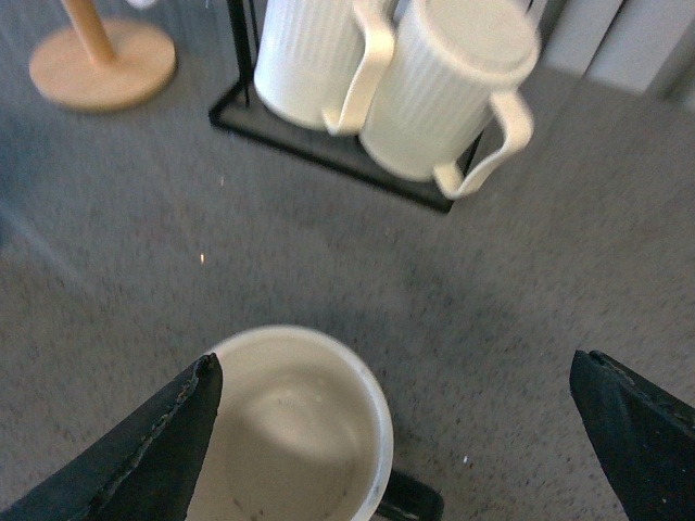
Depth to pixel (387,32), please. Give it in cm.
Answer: 23.5 cm
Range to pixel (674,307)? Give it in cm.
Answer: 30.9 cm
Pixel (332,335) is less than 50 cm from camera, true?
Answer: Yes
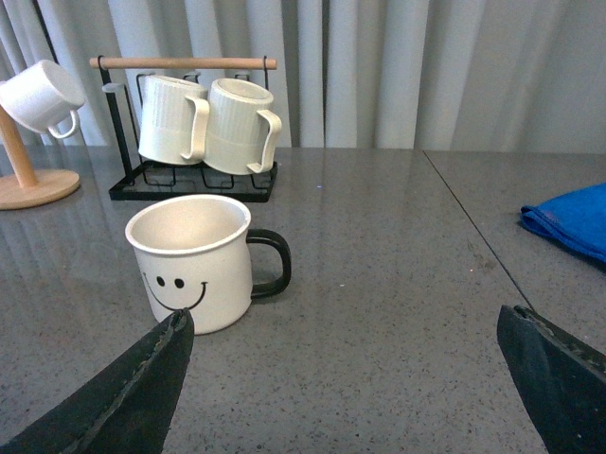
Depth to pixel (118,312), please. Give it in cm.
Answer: 32.2 cm
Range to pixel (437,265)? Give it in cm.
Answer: 38.6 cm
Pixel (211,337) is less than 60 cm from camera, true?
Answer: Yes
